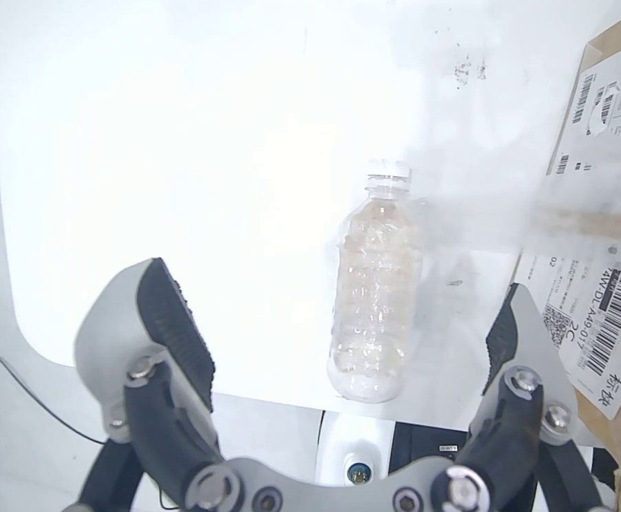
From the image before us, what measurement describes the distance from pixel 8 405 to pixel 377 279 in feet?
5.258

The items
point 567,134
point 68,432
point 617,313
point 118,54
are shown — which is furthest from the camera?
point 68,432

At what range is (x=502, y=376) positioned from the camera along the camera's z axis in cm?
8.3

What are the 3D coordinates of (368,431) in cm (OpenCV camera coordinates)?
(11.7, 35.4, 63.8)

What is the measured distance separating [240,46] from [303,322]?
0.233 metres

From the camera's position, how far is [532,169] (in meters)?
0.245

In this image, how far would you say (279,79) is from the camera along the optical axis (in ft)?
0.864

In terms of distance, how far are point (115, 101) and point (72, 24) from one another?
72 mm

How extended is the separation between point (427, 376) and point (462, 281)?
3.83 inches

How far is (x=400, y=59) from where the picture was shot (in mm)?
246

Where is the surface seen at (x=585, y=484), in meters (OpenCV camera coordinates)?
(0.063, 0.053, 0.064)

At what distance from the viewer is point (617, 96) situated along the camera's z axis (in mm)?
168

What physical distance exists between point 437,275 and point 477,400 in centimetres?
13.2

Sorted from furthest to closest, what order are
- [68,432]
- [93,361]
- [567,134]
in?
[68,432] → [567,134] → [93,361]

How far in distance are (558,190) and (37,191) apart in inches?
17.50

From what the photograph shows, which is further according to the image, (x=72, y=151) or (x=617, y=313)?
(x=72, y=151)

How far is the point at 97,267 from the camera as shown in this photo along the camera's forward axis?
1.070ft

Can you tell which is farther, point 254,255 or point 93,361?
point 254,255

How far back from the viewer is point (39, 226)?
326 millimetres

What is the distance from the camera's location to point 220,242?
30.1 cm

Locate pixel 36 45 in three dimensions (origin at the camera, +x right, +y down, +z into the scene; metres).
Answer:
(-0.236, -0.180, 0.289)

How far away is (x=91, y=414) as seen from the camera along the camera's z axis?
1.151 metres
